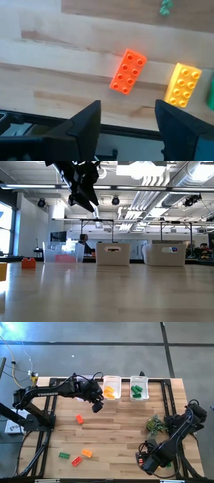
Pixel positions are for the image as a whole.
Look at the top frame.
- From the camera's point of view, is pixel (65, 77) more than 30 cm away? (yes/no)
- no
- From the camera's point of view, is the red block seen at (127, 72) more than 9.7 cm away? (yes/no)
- yes
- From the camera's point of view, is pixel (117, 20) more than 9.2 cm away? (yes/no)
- yes
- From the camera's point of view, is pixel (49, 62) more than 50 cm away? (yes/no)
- no
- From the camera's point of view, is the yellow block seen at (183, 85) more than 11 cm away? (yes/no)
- yes
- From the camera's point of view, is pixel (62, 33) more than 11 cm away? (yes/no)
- yes
